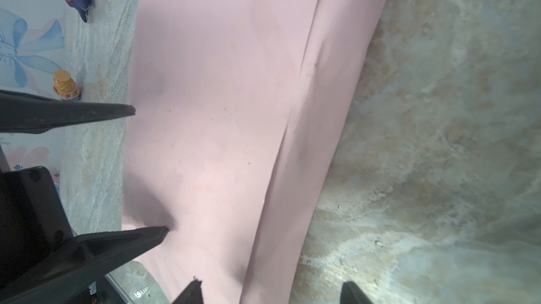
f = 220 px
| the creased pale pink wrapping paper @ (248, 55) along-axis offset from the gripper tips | 5 centimeters |
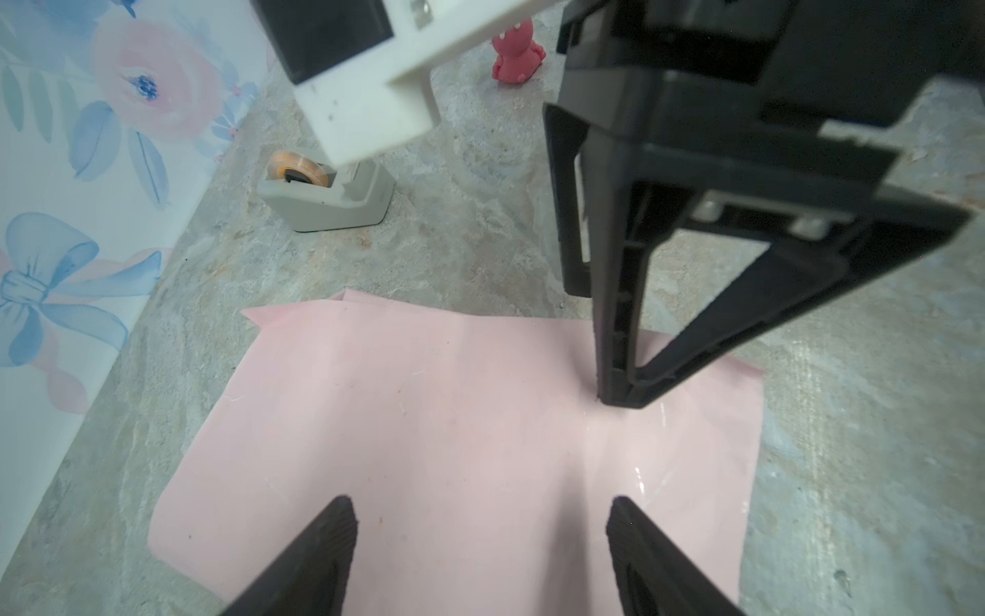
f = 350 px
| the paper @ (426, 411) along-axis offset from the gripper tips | 6 centimeters |
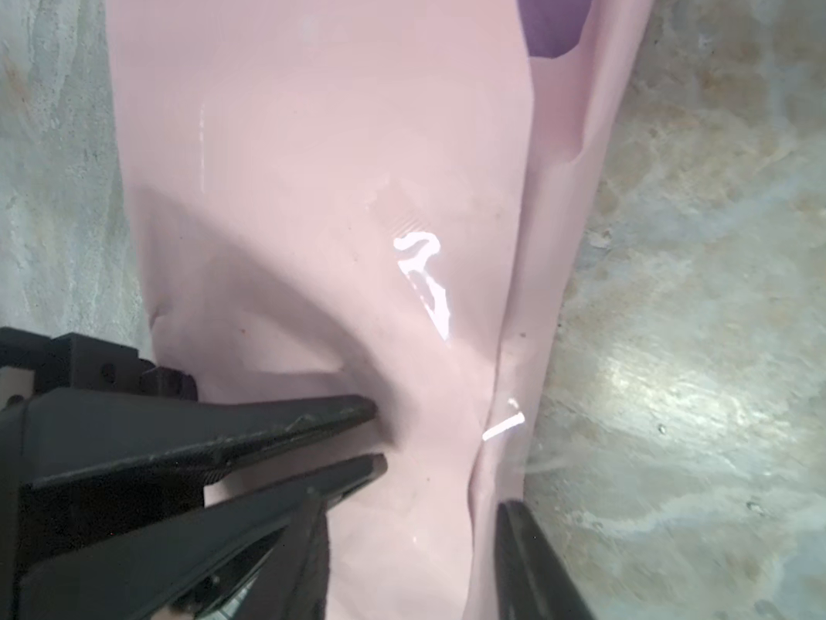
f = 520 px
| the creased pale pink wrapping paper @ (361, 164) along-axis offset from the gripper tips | 5 centimeters |
